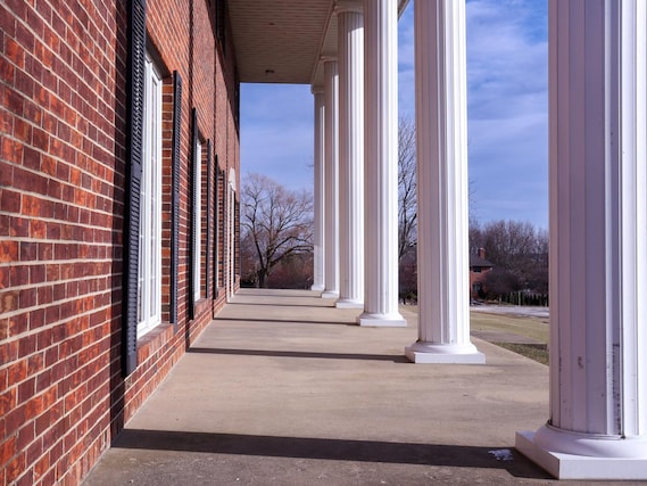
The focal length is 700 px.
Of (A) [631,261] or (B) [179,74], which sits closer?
(A) [631,261]

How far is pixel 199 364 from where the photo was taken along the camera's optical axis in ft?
25.3

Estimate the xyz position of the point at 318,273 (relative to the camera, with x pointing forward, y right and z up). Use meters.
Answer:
(25.93, -0.17, -1.14)

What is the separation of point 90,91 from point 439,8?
530 centimetres

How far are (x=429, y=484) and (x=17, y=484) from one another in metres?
2.10

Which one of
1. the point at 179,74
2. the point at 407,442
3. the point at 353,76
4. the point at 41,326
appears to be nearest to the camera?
the point at 41,326

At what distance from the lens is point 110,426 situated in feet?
14.6

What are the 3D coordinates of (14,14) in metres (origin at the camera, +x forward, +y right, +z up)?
(2.58, -1.14, 0.84)

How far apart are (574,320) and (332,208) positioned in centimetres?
1665

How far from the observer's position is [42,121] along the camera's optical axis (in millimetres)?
2939

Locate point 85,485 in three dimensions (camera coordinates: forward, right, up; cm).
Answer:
(368, -125, -127)

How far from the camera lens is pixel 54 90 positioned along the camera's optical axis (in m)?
3.10

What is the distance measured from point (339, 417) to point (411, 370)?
231 cm

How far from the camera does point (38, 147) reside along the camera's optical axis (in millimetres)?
2884

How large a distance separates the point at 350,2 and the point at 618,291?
13130 millimetres

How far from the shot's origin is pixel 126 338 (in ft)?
15.5

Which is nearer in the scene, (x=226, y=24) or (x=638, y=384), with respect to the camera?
(x=638, y=384)

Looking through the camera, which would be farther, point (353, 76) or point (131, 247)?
point (353, 76)

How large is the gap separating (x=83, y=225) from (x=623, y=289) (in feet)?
9.79

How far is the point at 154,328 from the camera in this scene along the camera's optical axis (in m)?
6.56

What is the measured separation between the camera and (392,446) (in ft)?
14.9

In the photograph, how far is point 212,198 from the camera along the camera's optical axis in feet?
41.2

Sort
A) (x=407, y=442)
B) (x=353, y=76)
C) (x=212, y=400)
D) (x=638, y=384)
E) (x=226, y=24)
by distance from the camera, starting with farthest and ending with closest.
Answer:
(x=226, y=24), (x=353, y=76), (x=212, y=400), (x=407, y=442), (x=638, y=384)
